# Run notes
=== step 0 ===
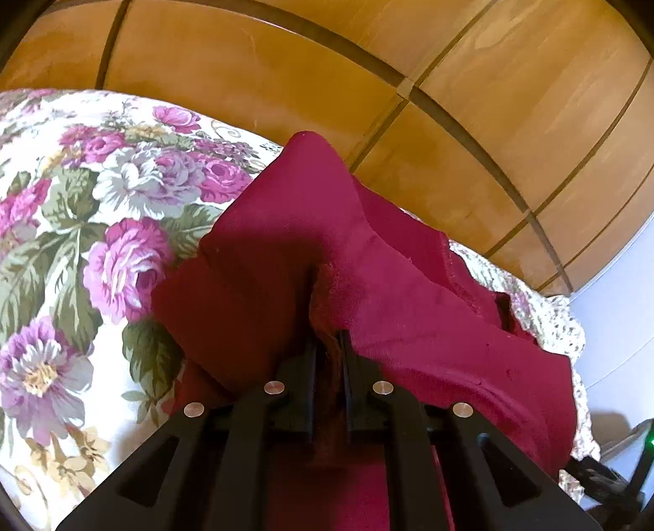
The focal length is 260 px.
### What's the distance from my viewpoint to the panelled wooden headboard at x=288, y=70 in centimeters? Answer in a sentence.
The camera's distance to the panelled wooden headboard at x=288, y=70 comes out to 22.6cm.

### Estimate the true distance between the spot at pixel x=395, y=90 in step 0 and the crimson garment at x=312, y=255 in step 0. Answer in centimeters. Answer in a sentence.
In the real scene, the spot at pixel x=395, y=90 in step 0 and the crimson garment at x=312, y=255 in step 0 are separated by 25.6cm, point to point.

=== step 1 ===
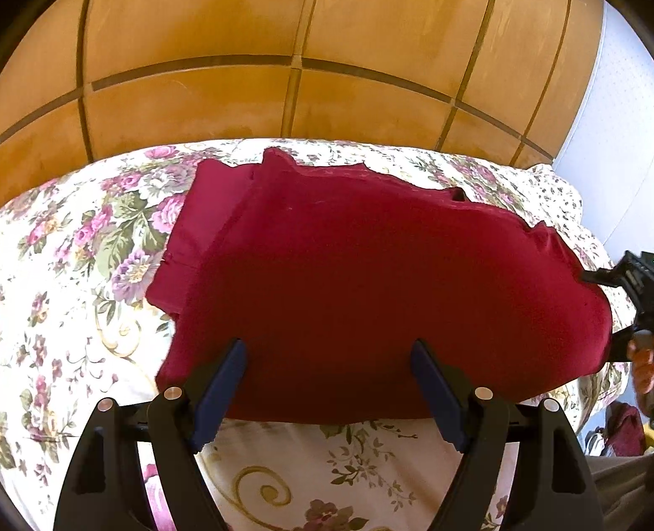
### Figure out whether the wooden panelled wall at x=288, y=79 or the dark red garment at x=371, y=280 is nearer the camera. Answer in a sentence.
Of the dark red garment at x=371, y=280 and the wooden panelled wall at x=288, y=79, nearest the camera position is the dark red garment.

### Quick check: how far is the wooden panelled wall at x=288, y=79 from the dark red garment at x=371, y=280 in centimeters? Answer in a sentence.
The Euclidean distance from the wooden panelled wall at x=288, y=79 to the dark red garment at x=371, y=280 measures 38.7cm.

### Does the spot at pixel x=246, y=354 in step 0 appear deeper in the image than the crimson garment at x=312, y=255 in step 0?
no

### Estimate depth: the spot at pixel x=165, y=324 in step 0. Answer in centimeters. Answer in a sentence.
The camera sees the spot at pixel x=165, y=324 in step 0 at a depth of 8.1cm.

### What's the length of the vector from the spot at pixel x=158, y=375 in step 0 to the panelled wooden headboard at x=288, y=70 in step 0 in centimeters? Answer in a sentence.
Taking depth into account, the spot at pixel x=158, y=375 in step 0 and the panelled wooden headboard at x=288, y=70 in step 0 are 29.8cm apart.

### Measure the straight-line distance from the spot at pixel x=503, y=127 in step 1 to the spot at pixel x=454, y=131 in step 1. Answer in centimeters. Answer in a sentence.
The spot at pixel x=503, y=127 in step 1 and the spot at pixel x=454, y=131 in step 1 are 20.7cm apart.

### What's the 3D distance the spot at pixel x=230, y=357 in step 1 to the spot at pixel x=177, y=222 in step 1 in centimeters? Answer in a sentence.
The 3D distance between the spot at pixel x=230, y=357 in step 1 and the spot at pixel x=177, y=222 in step 1 comes to 14.1cm.

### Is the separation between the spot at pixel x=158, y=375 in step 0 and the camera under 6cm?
no

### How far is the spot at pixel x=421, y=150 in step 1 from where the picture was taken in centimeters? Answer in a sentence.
Measured from the camera, the spot at pixel x=421, y=150 in step 1 is 45.6cm away.

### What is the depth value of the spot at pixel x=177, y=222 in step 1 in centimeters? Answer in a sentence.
The depth of the spot at pixel x=177, y=222 in step 1 is 18.2cm.

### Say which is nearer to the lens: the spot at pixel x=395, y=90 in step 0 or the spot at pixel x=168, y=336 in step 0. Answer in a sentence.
The nearer to the camera, of the spot at pixel x=395, y=90 in step 0 and the spot at pixel x=168, y=336 in step 0, is the spot at pixel x=168, y=336 in step 0.

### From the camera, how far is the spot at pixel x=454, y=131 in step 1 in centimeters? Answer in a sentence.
The range from the camera to the spot at pixel x=454, y=131 in step 1 is 52.8cm.

